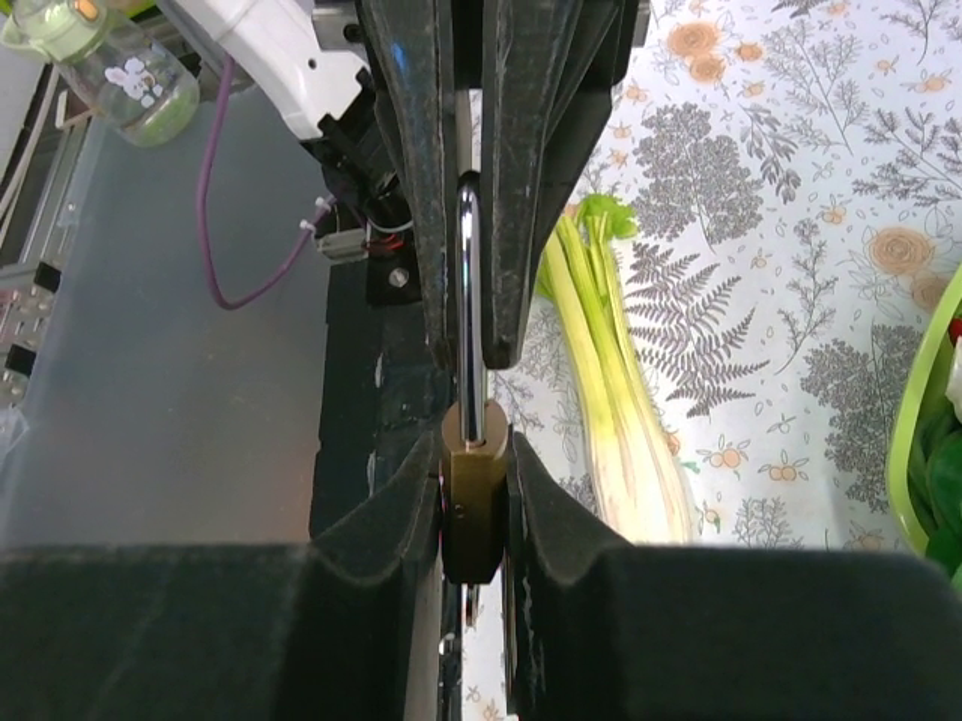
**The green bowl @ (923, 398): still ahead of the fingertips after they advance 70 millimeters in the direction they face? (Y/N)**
Y

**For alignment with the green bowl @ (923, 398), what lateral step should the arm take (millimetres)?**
right: 242

